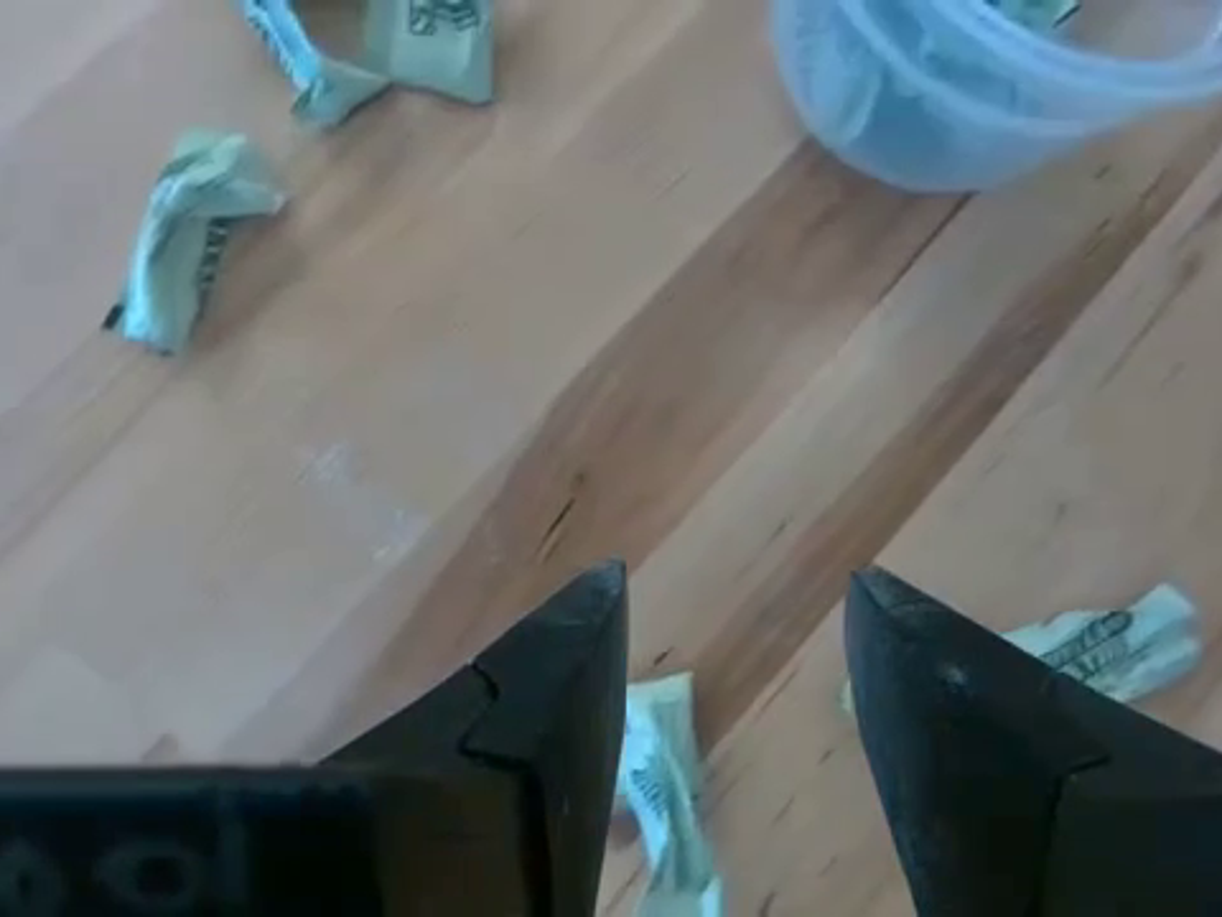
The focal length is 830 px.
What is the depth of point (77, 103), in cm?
19.3
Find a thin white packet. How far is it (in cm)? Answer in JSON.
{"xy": [658, 775], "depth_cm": 19.4}
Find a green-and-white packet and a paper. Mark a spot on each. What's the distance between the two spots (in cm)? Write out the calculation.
Green-and-white packet: pixel (439, 49), depth ~ 19.9 cm
Paper: pixel (217, 187), depth ~ 18.6 cm
Offset across the image ~ 6.0 cm
Depth offset = 19.9 - 18.6 = 1.3 cm
Total distance = sqrt(offset across the image**2 + depth offset**2) = sqrt(6.0**2 + 1.3**2) = 6.1 cm
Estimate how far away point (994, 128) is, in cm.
16.8
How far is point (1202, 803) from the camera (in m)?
0.05
